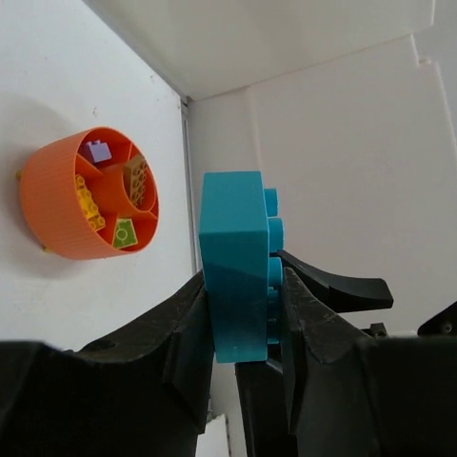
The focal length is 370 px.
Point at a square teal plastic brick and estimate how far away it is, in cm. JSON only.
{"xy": [240, 230], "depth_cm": 10.1}
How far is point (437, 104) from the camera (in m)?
0.758
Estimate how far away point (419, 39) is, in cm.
88.6
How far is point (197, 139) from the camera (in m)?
0.912
